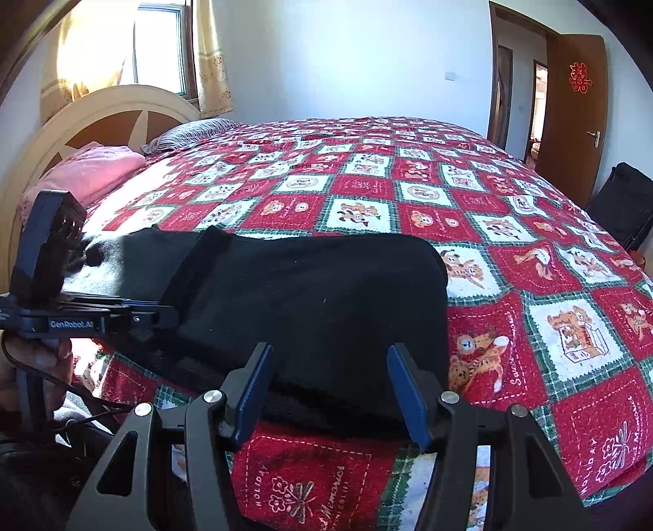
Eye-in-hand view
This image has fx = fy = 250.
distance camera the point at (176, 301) 7.4 in
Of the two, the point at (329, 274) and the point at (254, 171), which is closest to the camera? The point at (329, 274)
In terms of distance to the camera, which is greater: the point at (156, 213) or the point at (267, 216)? The point at (156, 213)
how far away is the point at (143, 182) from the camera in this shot 23.0 in
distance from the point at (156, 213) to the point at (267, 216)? 9.9 in
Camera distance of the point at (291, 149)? 24.6 in
